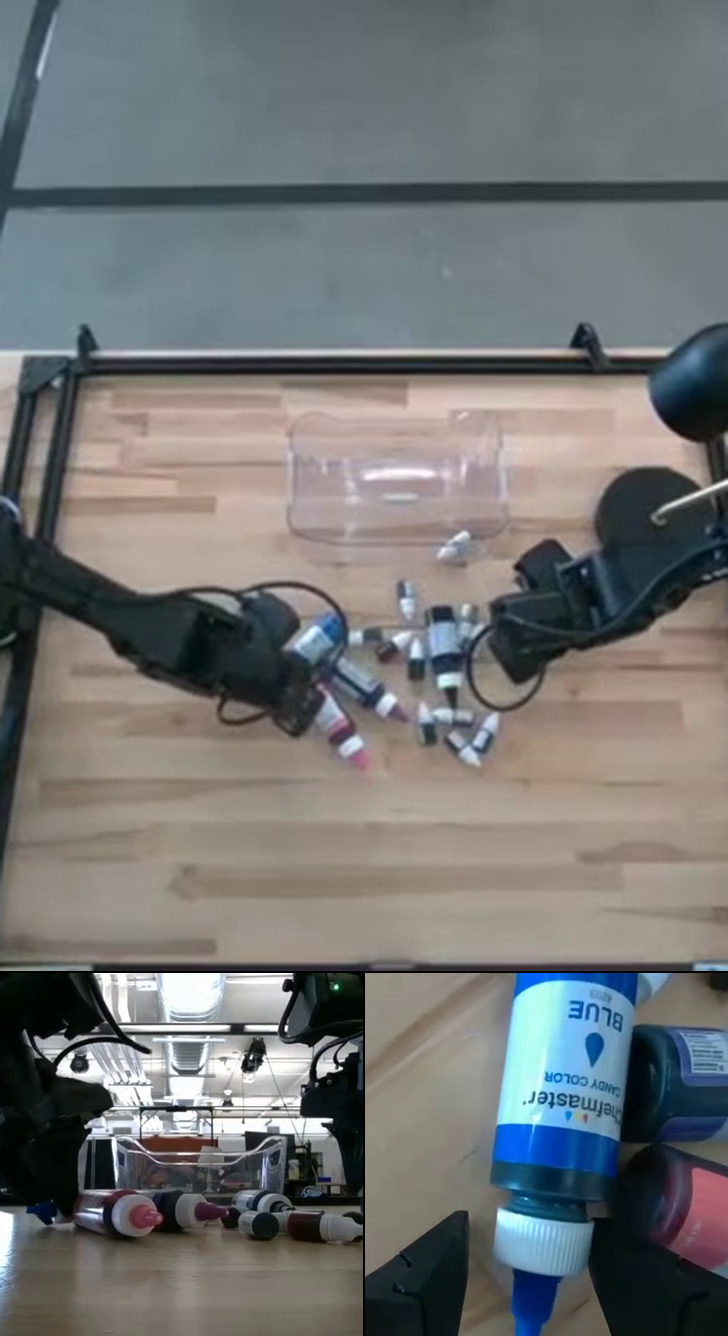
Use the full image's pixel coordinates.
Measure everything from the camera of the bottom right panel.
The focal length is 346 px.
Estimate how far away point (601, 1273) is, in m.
0.094
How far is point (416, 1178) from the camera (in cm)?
11.0
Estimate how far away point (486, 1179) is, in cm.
11.4
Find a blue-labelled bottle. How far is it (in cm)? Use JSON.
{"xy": [566, 1090], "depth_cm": 8.4}
